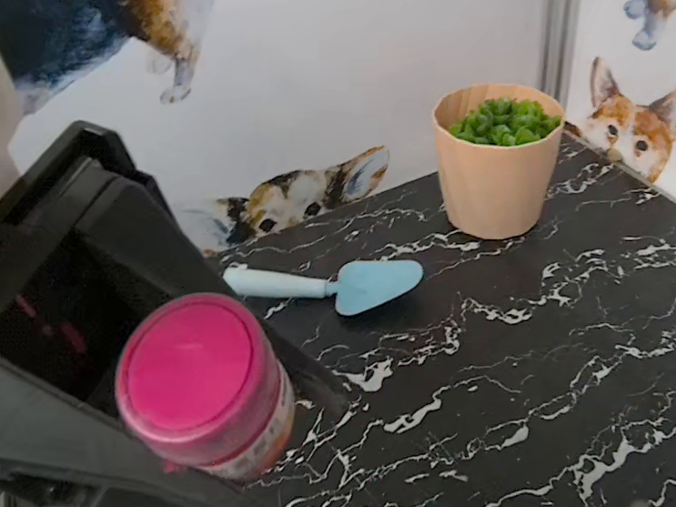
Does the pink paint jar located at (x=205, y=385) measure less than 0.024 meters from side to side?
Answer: No
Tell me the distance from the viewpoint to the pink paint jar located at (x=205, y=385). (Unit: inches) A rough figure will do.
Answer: Approx. 5 inches
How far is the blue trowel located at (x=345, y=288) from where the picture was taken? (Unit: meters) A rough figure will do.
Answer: Approx. 0.61 meters
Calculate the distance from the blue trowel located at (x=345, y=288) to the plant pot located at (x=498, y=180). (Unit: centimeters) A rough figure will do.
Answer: Approx. 18 centimeters
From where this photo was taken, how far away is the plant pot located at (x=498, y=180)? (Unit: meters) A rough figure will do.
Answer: Approx. 0.60 meters
